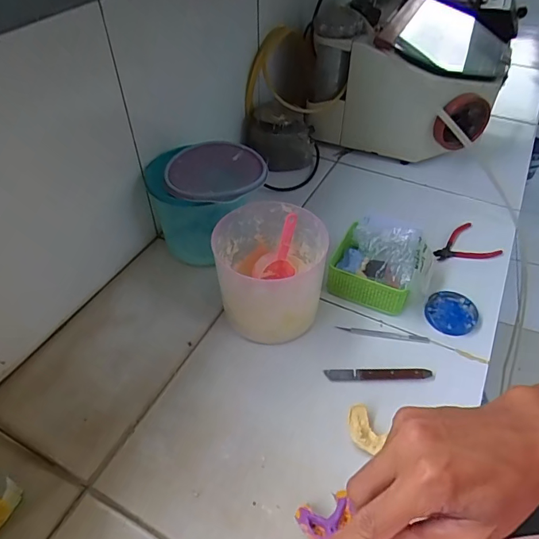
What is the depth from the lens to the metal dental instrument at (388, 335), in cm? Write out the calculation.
Edge pixels: (338, 329), (429, 339)
True size across the line of sight ≈ 14.2 cm
Size in pixels = √((429 - 338)² + (339 - 329)²) = 92 px
Focal length ≈ 430 px
Depth = focal length · true size / size in pixels = 430 · 14.2 / 92 = 66.4 cm
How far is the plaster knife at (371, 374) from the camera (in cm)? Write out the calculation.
Edge pixels: (325, 375), (432, 374)
True size across the line of sight ≈ 15.3 cm
Size in pixels = √((432 - 325)² + (375 - 374)²) = 107 px
Depth = focal length · true size / size in pixels = 430 · 15.3 / 107 = 61.5 cm
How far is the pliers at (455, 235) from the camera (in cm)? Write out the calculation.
Edge pixels: (432, 253), (502, 251)
True size across the line of sight ≈ 13.0 cm
Size in pixels = √((502 - 432)² + (253 - 251)²) = 70 px
Depth = focal length · true size / size in pixels = 430 · 13.0 / 70 = 79.9 cm
